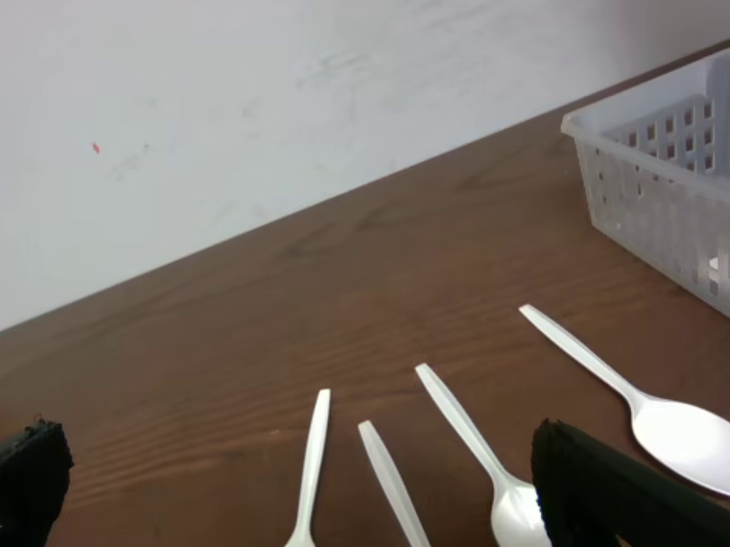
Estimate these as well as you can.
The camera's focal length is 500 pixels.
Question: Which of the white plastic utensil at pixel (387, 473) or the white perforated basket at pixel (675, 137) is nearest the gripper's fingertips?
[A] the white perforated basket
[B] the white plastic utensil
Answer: [B]

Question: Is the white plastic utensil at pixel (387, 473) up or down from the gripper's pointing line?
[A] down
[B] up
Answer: [A]

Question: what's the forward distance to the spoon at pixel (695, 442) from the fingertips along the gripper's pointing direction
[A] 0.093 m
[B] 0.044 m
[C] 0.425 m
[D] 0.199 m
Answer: [A]

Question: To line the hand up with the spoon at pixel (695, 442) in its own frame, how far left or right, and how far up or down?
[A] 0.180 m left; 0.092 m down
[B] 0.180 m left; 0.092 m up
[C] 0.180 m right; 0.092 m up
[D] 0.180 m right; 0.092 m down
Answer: [D]

